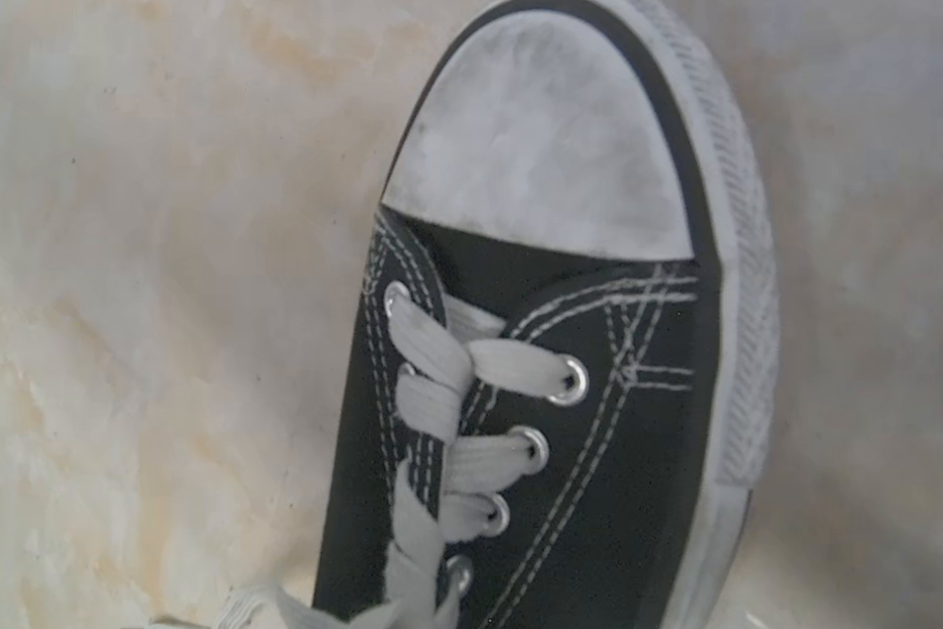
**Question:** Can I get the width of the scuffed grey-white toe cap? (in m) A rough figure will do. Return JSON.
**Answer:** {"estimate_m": 0.05}

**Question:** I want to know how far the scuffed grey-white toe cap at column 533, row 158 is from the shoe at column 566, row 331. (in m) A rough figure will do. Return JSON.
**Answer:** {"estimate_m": 0.03}

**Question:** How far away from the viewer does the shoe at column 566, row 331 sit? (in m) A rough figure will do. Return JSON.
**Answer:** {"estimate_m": 0.12}

